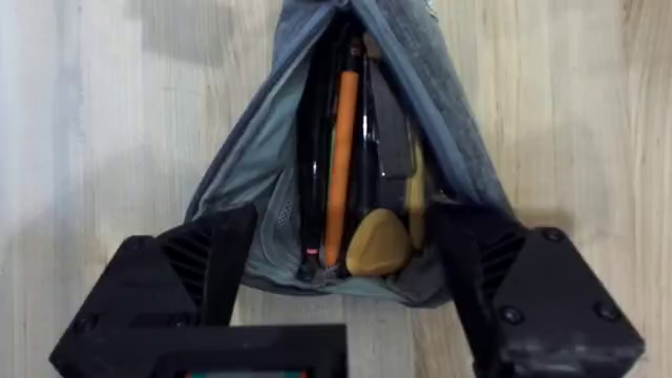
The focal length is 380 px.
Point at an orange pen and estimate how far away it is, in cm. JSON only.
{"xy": [339, 158], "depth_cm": 21.6}
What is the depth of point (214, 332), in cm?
9.9
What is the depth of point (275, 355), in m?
0.09
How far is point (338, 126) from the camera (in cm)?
21.5
